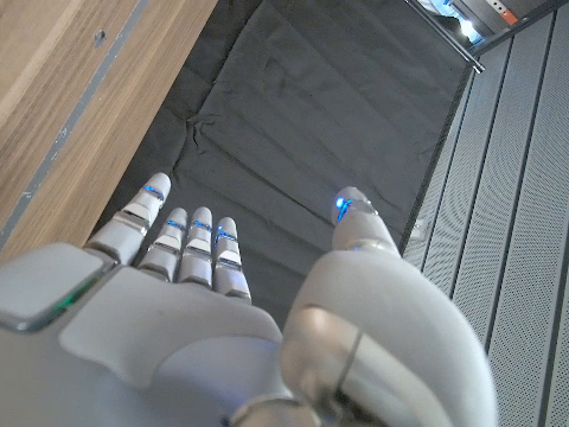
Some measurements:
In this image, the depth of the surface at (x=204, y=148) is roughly 0.627 m.
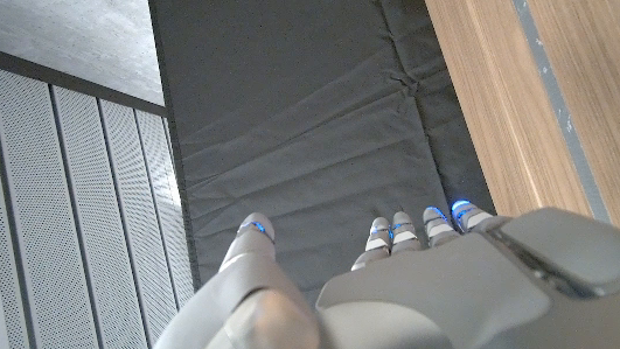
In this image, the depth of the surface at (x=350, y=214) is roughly 0.653 m.
